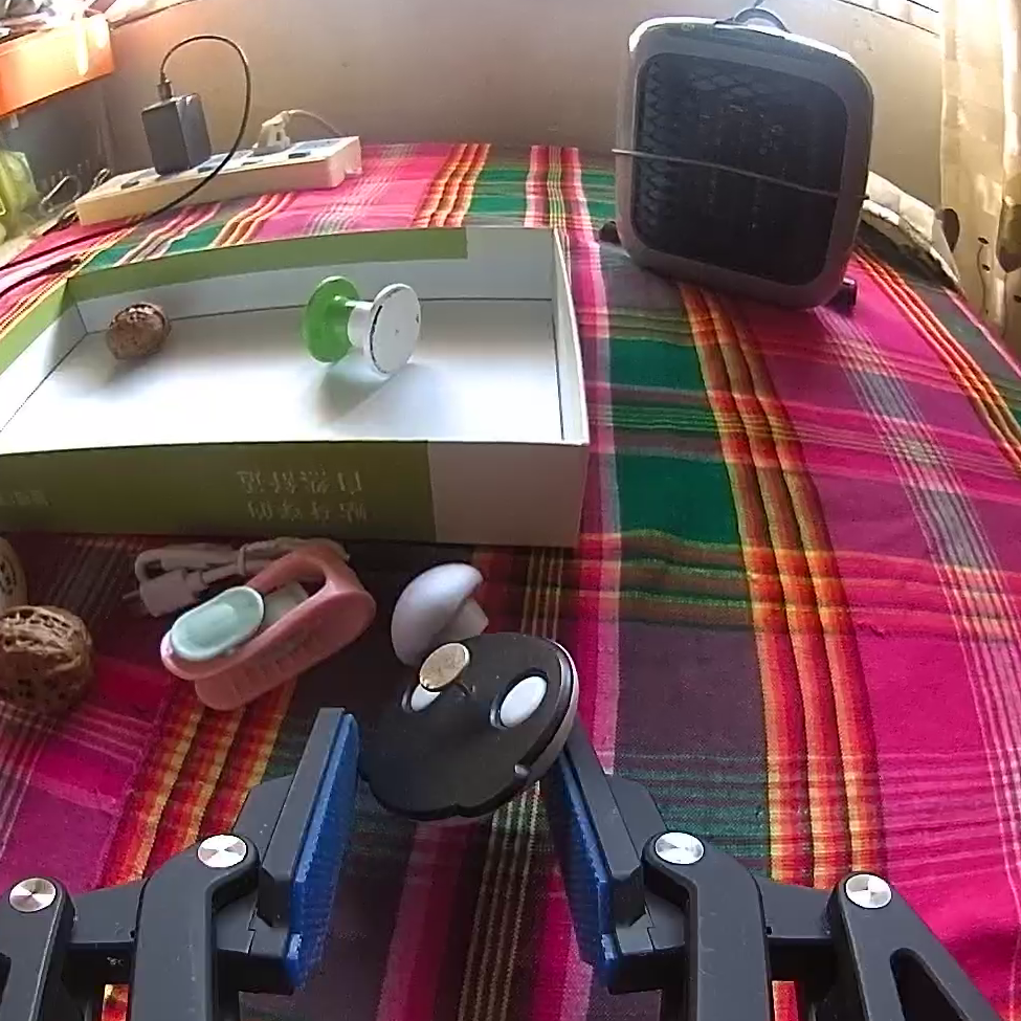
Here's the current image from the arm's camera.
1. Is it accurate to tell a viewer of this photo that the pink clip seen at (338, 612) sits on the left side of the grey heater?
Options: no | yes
yes
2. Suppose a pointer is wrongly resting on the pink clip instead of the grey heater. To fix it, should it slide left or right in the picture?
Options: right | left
right
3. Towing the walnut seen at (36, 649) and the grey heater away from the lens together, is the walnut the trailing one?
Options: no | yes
yes
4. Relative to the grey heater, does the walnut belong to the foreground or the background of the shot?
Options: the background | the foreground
the foreground
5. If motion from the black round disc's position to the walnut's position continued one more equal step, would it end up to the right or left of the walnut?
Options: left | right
left
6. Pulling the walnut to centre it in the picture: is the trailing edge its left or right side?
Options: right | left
left
